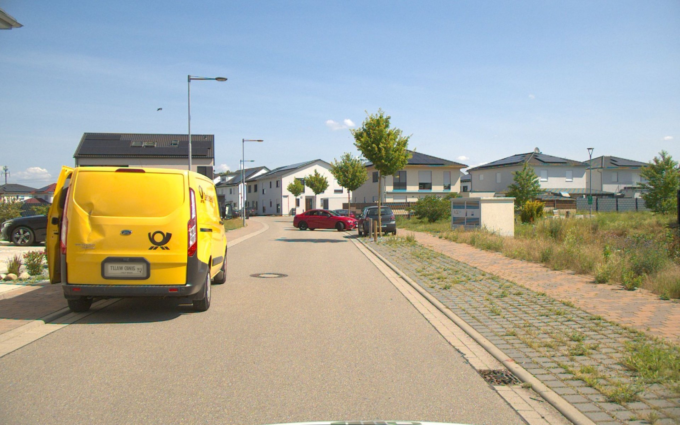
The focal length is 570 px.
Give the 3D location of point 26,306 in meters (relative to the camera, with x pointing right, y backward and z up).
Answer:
(-4.76, -8.53, -1.39)

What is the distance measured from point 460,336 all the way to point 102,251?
4707 mm

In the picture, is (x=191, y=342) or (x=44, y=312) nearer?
(x=191, y=342)

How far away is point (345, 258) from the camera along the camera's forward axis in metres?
17.2

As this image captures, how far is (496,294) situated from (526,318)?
2.01 m

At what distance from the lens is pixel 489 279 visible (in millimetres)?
11456

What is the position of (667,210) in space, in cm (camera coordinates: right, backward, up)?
(2263, -4026, -7)

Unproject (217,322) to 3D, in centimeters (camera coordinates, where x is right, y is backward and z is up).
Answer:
(-170, -763, -144)

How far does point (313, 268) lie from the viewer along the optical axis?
14205 mm

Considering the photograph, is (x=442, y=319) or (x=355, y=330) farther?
(x=442, y=319)

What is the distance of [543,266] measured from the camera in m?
13.5

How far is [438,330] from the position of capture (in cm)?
729

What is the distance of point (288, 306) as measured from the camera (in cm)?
892

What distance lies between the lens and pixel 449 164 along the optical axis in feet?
220

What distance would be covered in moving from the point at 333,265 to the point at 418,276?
3.20m

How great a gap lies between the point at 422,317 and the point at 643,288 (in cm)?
421

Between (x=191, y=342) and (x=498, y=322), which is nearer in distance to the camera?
(x=191, y=342)

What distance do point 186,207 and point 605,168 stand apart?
77309 millimetres

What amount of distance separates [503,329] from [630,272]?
4.45 meters

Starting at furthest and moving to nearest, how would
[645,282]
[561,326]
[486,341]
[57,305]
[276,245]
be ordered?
[276,245], [645,282], [57,305], [561,326], [486,341]

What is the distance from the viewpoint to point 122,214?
7504 millimetres

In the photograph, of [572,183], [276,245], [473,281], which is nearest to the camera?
[473,281]

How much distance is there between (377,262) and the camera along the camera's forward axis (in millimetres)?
15951
